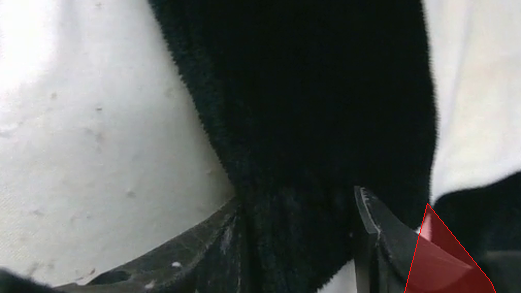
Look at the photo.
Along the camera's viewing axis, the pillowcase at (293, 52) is 13.4 cm out.
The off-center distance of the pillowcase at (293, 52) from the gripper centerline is 0.4 cm left.
